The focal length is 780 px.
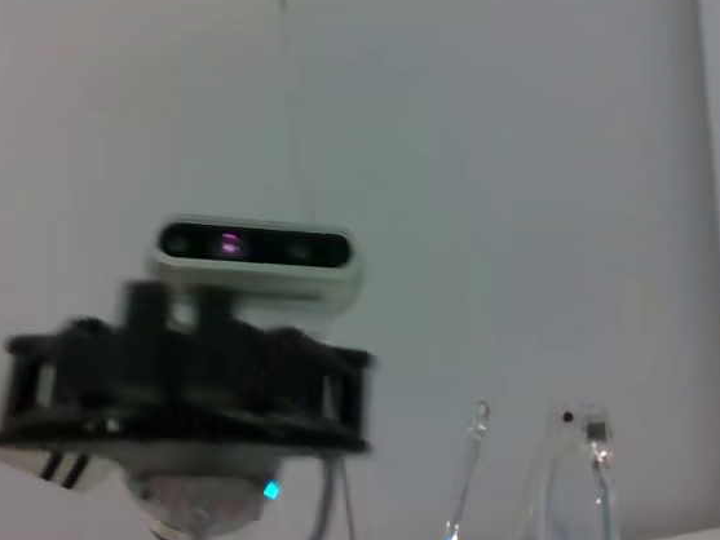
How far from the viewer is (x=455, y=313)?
70.6 cm

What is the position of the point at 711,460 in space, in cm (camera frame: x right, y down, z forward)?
(32.8, 17.8, 73.9)

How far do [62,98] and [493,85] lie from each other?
36.6 centimetres

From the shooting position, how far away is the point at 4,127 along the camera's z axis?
66.0cm

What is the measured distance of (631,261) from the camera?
0.711 metres

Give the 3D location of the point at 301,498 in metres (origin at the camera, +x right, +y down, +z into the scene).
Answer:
(-0.053, 0.207, 0.710)

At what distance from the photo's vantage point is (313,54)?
2.194ft

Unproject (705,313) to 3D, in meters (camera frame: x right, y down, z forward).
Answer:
(0.314, 0.040, 0.721)

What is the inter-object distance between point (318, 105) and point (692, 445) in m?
0.464

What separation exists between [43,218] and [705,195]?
1.899ft

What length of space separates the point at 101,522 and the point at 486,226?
1.404 ft

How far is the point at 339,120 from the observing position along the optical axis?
677mm

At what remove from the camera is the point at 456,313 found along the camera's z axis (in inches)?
27.80

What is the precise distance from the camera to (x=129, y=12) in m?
0.655

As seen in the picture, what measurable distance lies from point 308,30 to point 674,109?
1.071 ft

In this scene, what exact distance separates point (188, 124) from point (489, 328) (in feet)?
1.051

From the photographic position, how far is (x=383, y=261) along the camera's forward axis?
0.695m

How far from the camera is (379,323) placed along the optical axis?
2.302 feet
